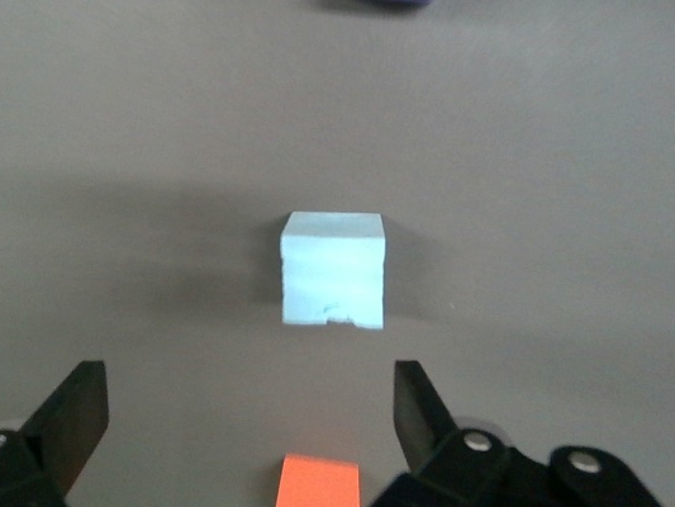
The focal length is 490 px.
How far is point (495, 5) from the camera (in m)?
0.30
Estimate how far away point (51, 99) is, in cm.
35.2
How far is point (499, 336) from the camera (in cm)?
34.5
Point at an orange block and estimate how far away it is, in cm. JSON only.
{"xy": [313, 482], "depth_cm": 36.7}
